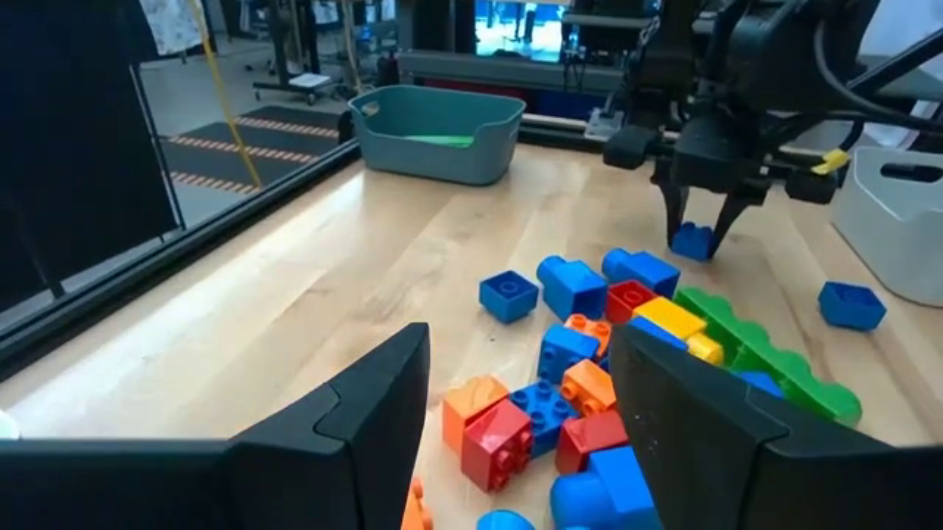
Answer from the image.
If the blue block near (506, 292) and the green block near (752, 355) were packed in a box in reverse order from how the photo shows them, which side would the green block near (752, 355) be on, right or left? Answer in JSON.
=> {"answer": "left"}
A tool is carried from the yellow block near (659, 309) straight over to the blue block near (506, 292). Does it head left or right in the picture? Answer in JSON.
=> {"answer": "left"}
Looking at this photo's reflection in a mirror, which side of the picture is the green block near (752, 355) on, right or left? Answer in JSON.
=> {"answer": "left"}
